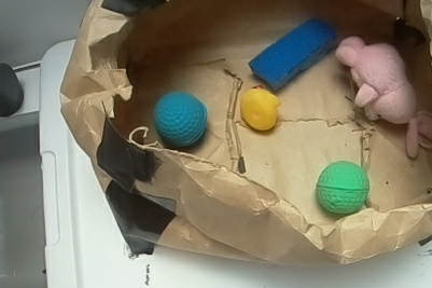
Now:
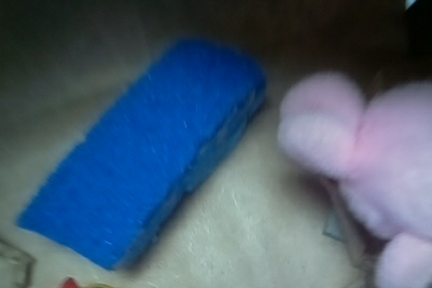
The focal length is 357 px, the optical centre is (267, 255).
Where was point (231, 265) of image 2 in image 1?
[309, 99]
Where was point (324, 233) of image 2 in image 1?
[345, 96]
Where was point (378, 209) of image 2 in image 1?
[359, 75]
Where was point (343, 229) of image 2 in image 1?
[352, 95]
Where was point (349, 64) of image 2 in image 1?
[370, 38]
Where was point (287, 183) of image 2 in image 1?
[336, 76]
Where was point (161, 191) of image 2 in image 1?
[295, 63]
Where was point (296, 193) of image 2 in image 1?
[339, 80]
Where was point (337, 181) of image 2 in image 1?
[350, 67]
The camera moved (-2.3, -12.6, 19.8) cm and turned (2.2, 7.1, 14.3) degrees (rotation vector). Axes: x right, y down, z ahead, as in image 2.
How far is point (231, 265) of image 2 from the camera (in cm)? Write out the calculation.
In image 1: (309, 99)
Lens distortion: small
Without the rotation = (309, 99) rotated by (-2.2, -7.1, -14.3) degrees = (227, 115)
Disparity in y = 115 - 265 = -150 px
Pixels from centre = 115 - 255 = -140 px
Depth = (focal length * move down - pixels from centre * move ahead) / disparity = (357 * (-12.6) - (-140) * 19.8) / (-150) = (-4498.2 - (-2772)) / (-150) = -1726.2 / (-150) = 11.5 cm
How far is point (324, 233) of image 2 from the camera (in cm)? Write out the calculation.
In image 1: (345, 96)
Lens distortion: small
Without the rotation = (345, 96) rotated by (-2.2, -7.1, -14.3) degrees = (261, 105)
Disparity in y = 105 - 233 = -128 px
Pixels from centre = 105 - 255 = -150 px
Depth = (focal length * move down - pixels from centre * move ahead) / disparity = (357 * (-12.6) - (-150) * 19.8) / (-128) = (-4498.2 - (-2970)) / (-128) = -1528.2 / (-128) = 11.9 cm
